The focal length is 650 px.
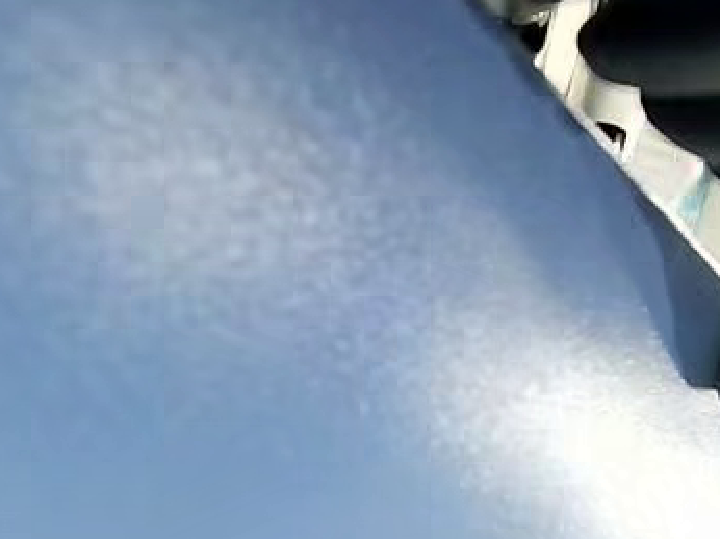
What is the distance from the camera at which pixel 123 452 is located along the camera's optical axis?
0.081 meters

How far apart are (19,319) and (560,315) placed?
0.226ft

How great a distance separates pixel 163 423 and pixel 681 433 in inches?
3.39

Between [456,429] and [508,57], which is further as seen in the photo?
[456,429]

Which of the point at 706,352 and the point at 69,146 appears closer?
the point at 69,146

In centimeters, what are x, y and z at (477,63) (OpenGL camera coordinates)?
(1.4, 2.3, -7.6)

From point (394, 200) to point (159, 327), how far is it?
1.23 inches

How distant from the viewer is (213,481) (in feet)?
0.286

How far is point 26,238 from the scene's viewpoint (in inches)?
2.75

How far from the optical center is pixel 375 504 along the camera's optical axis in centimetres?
9.9

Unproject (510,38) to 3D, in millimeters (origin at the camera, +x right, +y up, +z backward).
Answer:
(18, 27, -77)

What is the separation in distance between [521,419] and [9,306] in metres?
0.070

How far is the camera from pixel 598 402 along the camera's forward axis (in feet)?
0.335

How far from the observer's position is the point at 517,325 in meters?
0.094

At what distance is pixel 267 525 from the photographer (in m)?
0.092

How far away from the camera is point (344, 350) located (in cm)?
8.9

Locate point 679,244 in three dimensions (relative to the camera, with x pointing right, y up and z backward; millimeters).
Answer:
(48, 4, -94)

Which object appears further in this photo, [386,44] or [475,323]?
[475,323]

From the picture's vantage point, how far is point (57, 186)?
69 millimetres

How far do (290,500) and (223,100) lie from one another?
55mm
